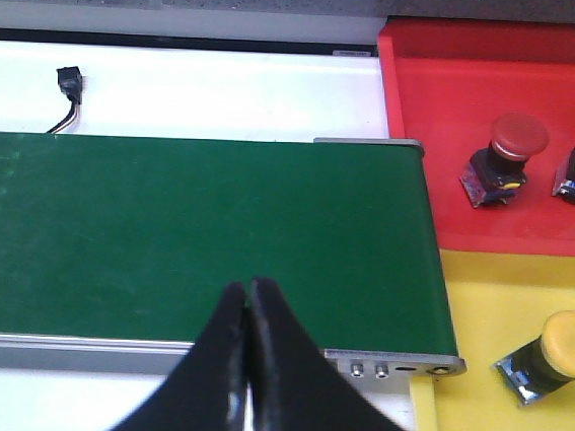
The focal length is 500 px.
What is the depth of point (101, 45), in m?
0.528
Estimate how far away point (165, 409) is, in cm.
6.6
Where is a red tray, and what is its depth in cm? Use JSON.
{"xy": [456, 74], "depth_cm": 49.2}
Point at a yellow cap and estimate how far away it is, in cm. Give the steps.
Location: (558, 338)
Edges: (558, 312), (558, 371)
Apparent size = 371 - 312 = 59 px
Real size: about 3.2 cm
Depth = focal length * real size / apparent size = 500 * 3.2 / 59 = 27.1 cm
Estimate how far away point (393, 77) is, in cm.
45.1
